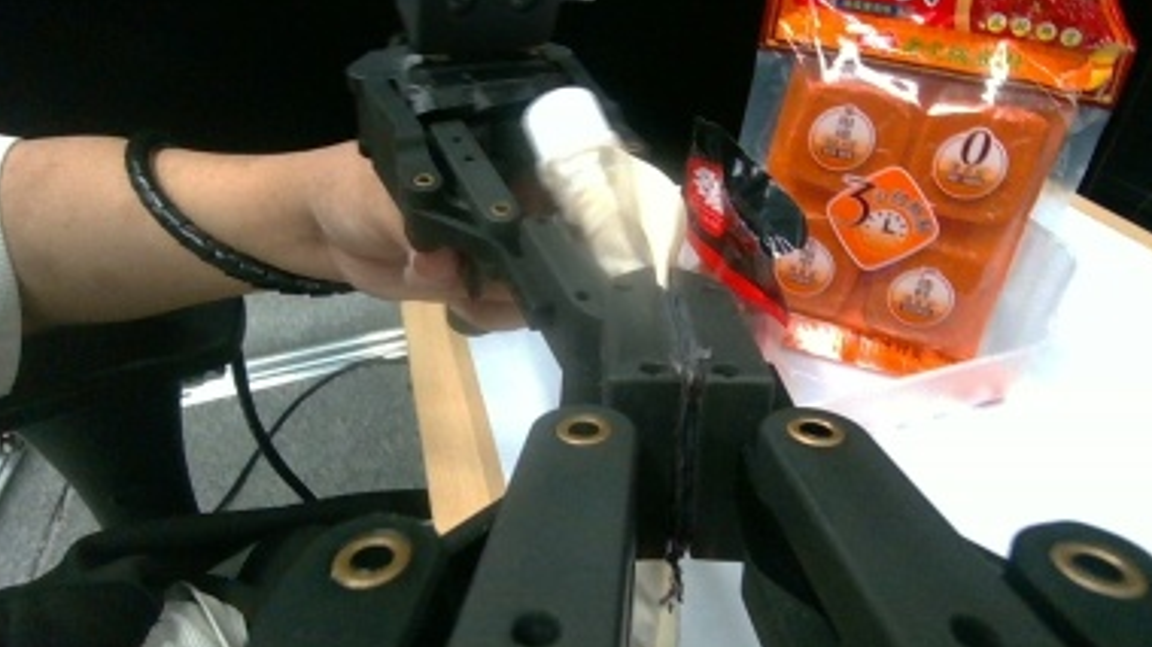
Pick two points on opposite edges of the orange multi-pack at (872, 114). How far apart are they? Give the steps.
Actual span ≈ 18.0 cm
Edge pixels: (755, 76), (1075, 181)
Span in pixels = √((1075 − 755)² + (181 − 76)²) = 337 px
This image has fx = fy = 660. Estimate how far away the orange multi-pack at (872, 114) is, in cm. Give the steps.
Distance = focal length × actual span / span in pixels = 660 × 18.0 / 337 = 35.3 cm
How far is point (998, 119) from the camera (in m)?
0.344
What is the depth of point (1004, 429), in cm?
36.9
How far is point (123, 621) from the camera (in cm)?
30.1
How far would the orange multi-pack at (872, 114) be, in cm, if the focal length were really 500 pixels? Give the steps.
Distance = focal length × actual span / span in pixels = 500 × 18.0 / 337 = 26.7 cm
